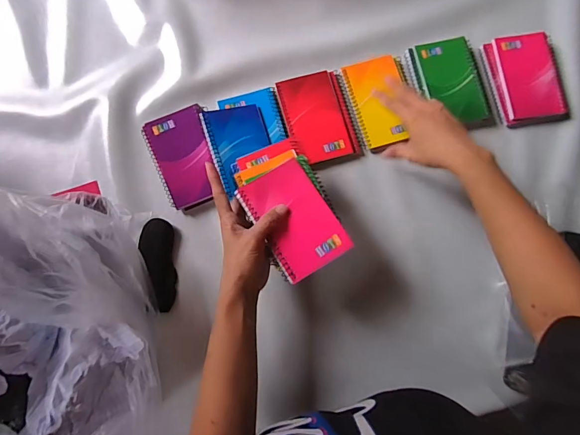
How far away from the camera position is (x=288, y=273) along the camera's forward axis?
416mm

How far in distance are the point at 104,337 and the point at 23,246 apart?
0.13 m

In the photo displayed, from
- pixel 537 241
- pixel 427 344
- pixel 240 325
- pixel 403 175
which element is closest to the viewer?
pixel 537 241

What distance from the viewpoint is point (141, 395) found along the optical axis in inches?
16.35

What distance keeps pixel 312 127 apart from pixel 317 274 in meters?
0.21

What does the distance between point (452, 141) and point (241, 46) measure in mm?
330

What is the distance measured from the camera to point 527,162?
0.54 m

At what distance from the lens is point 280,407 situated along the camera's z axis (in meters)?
0.48

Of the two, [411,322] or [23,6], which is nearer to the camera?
[411,322]

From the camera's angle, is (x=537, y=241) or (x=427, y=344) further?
(x=427, y=344)

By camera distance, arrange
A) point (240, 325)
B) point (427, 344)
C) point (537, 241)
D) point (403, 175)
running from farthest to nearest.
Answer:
point (403, 175) → point (427, 344) → point (240, 325) → point (537, 241)

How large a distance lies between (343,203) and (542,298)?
0.873 feet

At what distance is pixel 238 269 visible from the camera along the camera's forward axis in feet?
1.34

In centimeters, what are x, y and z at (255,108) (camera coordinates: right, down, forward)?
(-5.0, -15.8, 53.6)

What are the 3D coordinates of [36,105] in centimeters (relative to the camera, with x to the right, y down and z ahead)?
(-36.5, -16.1, 53.4)

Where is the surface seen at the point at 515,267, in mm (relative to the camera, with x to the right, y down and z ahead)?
(223, 49, 367)

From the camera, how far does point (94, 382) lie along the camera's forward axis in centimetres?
41.4

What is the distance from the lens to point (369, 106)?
0.54 metres

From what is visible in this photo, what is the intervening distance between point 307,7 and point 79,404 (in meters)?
0.61

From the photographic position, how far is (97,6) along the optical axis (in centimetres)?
54.6

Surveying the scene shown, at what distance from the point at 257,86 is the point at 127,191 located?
0.775 feet

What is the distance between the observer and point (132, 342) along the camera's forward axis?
1.347ft

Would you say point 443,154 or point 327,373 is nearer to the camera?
point 443,154
